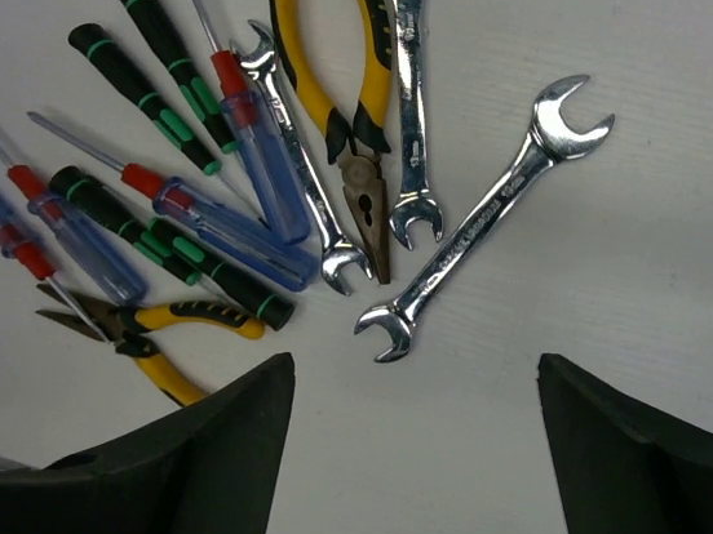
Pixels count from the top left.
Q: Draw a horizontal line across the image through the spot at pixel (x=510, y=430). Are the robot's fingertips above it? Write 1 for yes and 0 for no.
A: 1
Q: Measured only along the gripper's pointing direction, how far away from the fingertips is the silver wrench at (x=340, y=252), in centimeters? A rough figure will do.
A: 12 centimeters
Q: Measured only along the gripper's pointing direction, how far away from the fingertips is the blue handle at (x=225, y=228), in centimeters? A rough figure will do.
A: 13 centimeters
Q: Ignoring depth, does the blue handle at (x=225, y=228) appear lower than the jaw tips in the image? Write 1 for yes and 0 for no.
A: 0
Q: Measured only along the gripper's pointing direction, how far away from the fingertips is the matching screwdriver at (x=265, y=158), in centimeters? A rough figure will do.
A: 15 centimeters
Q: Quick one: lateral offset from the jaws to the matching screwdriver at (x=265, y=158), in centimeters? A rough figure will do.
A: left: 8 centimeters
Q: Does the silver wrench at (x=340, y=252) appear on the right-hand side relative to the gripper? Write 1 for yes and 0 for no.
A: 0
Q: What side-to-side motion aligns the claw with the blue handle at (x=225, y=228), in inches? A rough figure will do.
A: left: 4 inches
